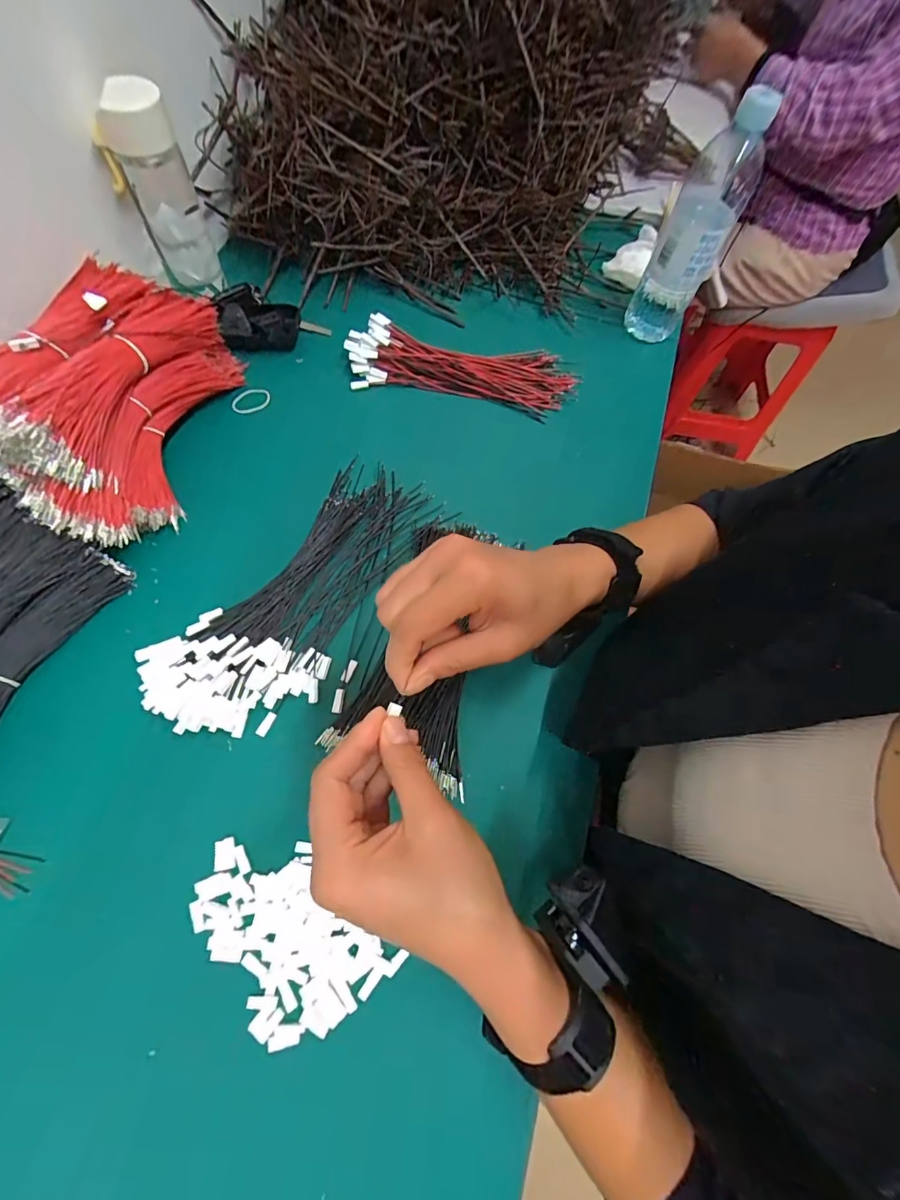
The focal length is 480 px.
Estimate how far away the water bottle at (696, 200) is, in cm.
52.5
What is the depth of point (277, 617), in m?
0.413
